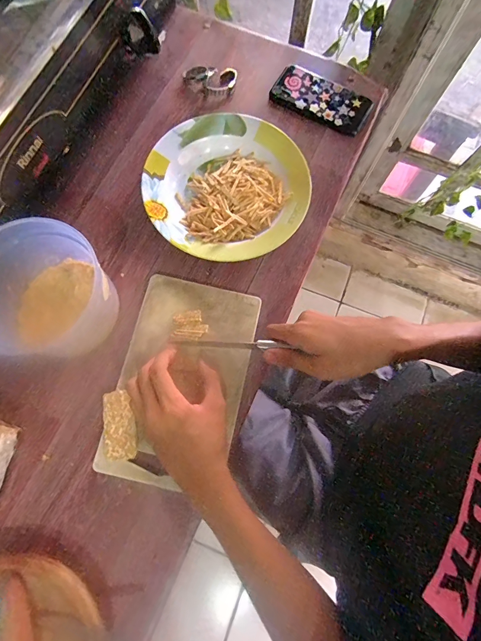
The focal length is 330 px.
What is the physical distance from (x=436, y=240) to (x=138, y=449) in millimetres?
1070

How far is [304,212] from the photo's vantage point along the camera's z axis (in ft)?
1.47

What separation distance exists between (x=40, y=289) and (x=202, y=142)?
29.0 centimetres

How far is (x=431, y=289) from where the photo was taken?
1.23 metres

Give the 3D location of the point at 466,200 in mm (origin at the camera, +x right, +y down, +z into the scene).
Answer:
(574, -304, 843)

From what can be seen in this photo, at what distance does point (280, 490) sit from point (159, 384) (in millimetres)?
229

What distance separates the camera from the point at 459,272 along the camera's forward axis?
1.07 metres

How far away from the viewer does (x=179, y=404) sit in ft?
1.11

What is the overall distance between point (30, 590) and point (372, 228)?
112.4cm

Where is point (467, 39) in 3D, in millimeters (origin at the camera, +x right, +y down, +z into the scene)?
(438, -542, 641)

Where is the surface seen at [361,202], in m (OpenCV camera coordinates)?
(0.383, -0.374, 1.049)

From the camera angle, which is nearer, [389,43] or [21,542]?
[21,542]

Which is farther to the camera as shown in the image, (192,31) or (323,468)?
(192,31)

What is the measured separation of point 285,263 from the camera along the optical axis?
45.0 centimetres

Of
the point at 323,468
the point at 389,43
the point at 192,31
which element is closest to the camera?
the point at 323,468

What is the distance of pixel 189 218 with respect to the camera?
44.4 centimetres

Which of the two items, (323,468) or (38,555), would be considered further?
(323,468)

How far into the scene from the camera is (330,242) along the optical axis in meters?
1.19

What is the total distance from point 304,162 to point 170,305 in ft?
0.89

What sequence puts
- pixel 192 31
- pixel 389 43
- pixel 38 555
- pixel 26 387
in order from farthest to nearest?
1. pixel 389 43
2. pixel 192 31
3. pixel 26 387
4. pixel 38 555

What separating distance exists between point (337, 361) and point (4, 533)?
1.298 ft

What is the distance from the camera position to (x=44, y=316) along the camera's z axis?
414 mm

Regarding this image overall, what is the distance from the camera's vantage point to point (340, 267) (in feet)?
4.23
